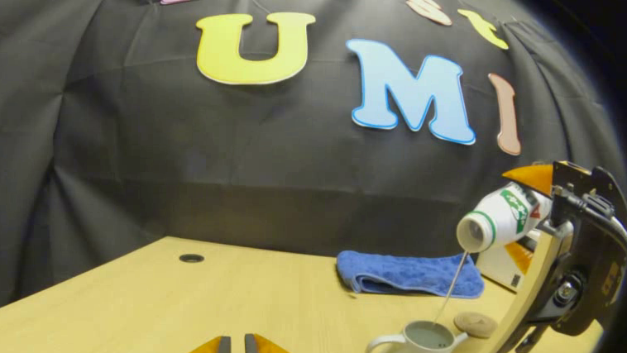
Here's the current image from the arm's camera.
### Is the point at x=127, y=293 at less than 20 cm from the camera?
No.

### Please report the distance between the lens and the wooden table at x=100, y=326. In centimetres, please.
19.9 cm from the camera.

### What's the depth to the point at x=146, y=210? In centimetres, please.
Somewhere near 67.9 cm.

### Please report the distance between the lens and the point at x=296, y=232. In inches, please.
The camera is 28.4 in from the point at x=296, y=232.

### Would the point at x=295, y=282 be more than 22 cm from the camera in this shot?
Yes.

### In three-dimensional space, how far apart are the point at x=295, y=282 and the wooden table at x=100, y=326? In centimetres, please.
The distance is about 38.4 cm.

